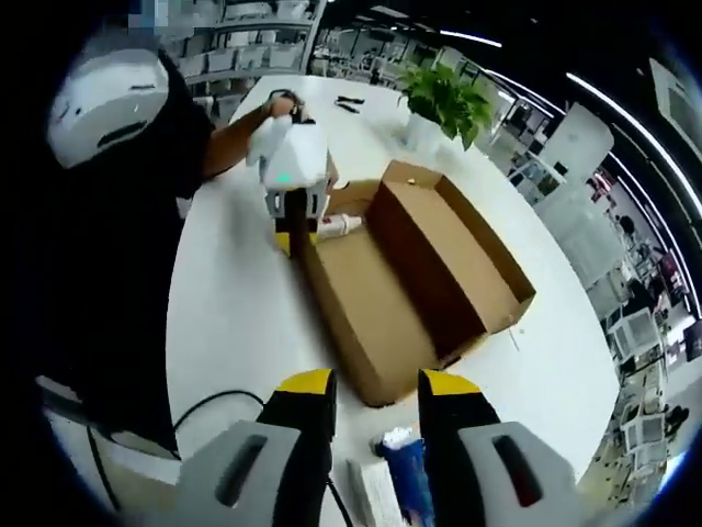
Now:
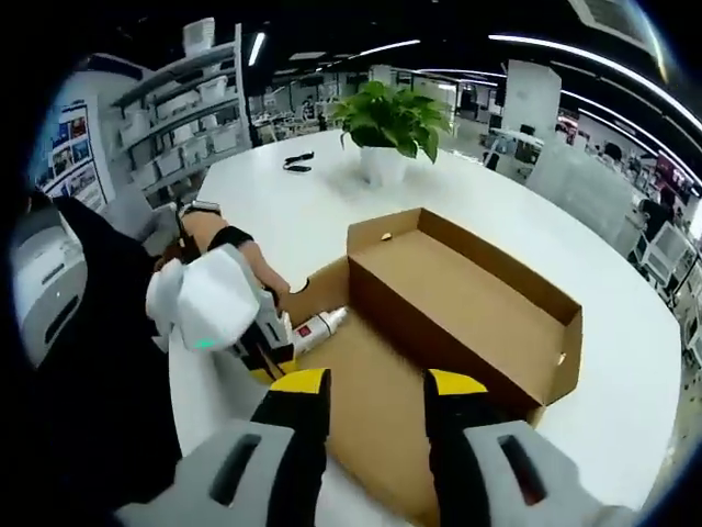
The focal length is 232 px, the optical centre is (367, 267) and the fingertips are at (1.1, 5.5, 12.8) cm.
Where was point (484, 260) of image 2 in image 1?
[475, 229]
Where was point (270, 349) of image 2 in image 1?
[304, 217]
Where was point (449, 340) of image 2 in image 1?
[440, 268]
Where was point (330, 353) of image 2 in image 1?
[339, 249]
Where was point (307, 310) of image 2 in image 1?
[334, 207]
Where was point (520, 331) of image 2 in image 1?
[485, 282]
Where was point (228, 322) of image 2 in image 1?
[311, 169]
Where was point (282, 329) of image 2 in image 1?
[322, 205]
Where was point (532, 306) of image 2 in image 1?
[499, 276]
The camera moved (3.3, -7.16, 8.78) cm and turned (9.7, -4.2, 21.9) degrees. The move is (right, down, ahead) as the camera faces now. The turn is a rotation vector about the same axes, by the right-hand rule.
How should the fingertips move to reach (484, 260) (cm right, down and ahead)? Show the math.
Same point in image 1: (475, 229)
Lens distortion: too large to triangulate
Estimated depth: about 31.3 cm
Right of the camera: about 17.3 cm
Down from the camera: about -1.0 cm
From the fingertips = (right, down, depth) - fingertips = (17.3, -1.0, 31.3) - (1.1, 5.5, 12.8) = (16.2, -6.5, 18.5) cm
Between the fingers? no
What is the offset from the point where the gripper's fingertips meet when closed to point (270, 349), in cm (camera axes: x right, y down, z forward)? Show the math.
Same point in image 1: (304, 217)
Lens distortion: too large to triangulate
Estimated depth: about 22.4 cm
Right of the camera: about -10.6 cm
Down from the camera: about 8.9 cm
From the fingertips = (right, down, depth) - fingertips = (-10.6, 8.9, 22.4) - (1.1, 5.5, 12.8) = (-11.7, 3.4, 9.6) cm
Between the fingers? no
